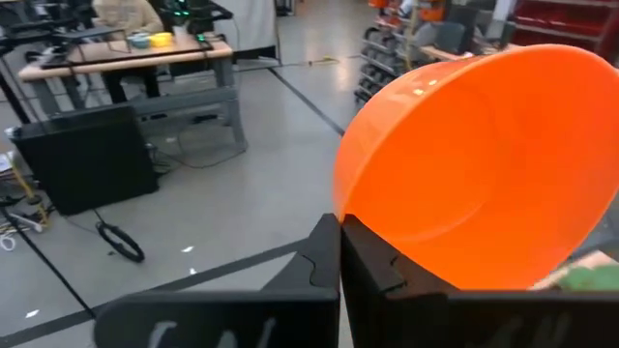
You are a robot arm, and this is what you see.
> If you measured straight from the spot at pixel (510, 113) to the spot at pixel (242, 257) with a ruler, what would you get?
~178 cm
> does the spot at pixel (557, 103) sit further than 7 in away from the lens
no
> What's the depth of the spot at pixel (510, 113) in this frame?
~14 cm
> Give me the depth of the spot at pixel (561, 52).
~10 cm
